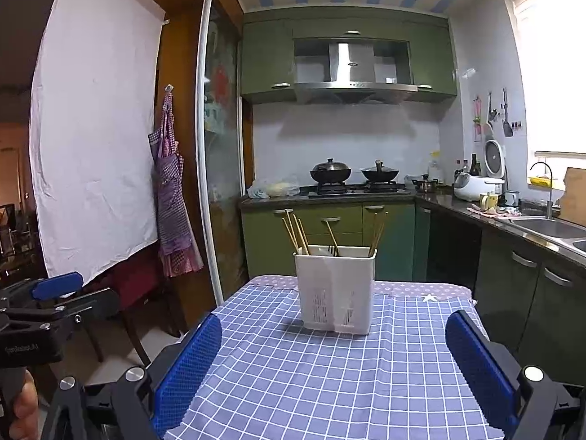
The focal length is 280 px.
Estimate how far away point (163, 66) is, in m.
1.149
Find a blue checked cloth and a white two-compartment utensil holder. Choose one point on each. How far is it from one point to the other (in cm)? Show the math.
Blue checked cloth: pixel (321, 428), depth ≈ 29.6 cm
White two-compartment utensil holder: pixel (333, 286), depth ≈ 48.9 cm
Difference across the image ≈ 16.0 cm
Depth difference = 48.9 − 29.6 = 19.3 cm
Straight-line distance = √(difference across the image² + depth difference²) = √(16.0² + 19.3²) = 25.1 cm
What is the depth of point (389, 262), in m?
2.081
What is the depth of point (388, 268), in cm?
209.5
